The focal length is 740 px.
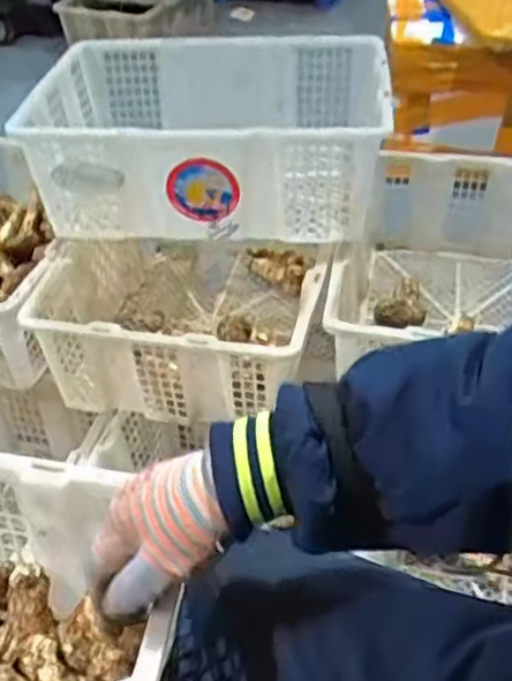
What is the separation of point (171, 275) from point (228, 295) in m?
0.111

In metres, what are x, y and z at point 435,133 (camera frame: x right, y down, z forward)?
(0.380, -0.439, 1.616)

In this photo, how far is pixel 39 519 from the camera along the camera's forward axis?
1.721ft

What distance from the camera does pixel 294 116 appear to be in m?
1.211

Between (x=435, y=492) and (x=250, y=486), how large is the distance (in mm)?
96

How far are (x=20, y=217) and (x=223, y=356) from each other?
1.633ft

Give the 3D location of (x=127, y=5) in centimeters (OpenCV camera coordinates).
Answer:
(-38.1, -99.0, 223.0)

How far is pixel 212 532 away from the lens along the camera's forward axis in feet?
1.291

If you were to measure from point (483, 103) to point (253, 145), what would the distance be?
0.861 metres

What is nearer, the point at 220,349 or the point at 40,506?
the point at 40,506

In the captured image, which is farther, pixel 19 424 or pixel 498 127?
pixel 498 127

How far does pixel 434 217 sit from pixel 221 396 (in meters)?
0.568

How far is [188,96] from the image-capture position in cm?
121.3

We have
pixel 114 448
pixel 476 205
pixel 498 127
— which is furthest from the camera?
pixel 498 127

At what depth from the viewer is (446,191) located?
1.244m

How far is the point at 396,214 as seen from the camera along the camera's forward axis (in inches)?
50.48

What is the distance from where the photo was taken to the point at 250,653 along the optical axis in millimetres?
489

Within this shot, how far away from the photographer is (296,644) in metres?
0.463

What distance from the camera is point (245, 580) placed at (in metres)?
0.502

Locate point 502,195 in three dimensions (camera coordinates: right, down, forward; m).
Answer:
(0.402, -0.237, 1.244)

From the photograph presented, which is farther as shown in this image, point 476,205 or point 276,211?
point 476,205

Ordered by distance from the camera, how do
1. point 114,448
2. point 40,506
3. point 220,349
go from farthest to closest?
point 114,448, point 220,349, point 40,506

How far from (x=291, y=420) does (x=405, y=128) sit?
1.342m
